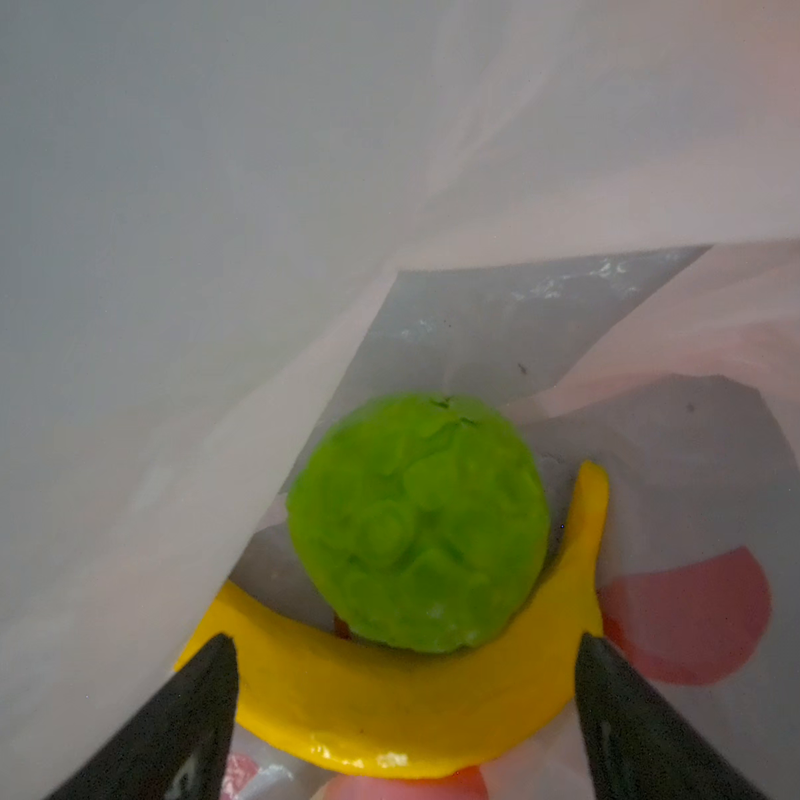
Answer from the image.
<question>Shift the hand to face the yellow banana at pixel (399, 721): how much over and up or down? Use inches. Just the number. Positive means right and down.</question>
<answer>(-0.1, 2.2)</answer>
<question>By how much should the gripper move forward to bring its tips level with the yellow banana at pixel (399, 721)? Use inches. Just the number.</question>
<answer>0.8</answer>
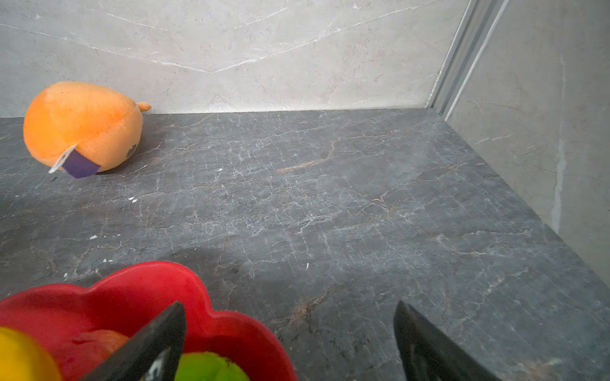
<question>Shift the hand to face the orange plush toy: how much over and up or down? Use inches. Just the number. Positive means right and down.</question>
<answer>(-9.0, -1.5)</answer>
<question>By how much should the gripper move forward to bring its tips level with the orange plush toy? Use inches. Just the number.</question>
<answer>7.1</answer>
